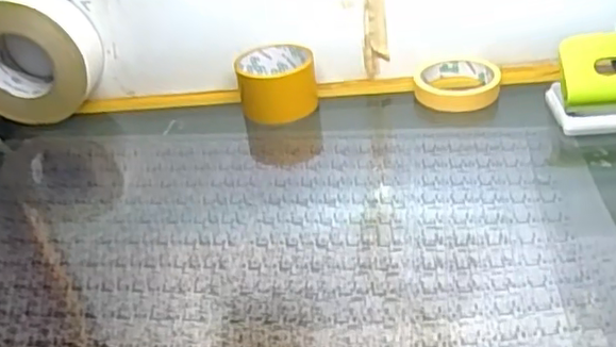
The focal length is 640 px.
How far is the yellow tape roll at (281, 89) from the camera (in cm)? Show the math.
Edge pixels: (237, 84), (317, 84)
Actual size ≈ 8.9 cm
Size in pixels = 317 − 237 = 80 px
Depth = focal length × actual size / size in pixels = 640 × 8.9 / 80 = 71.2 cm
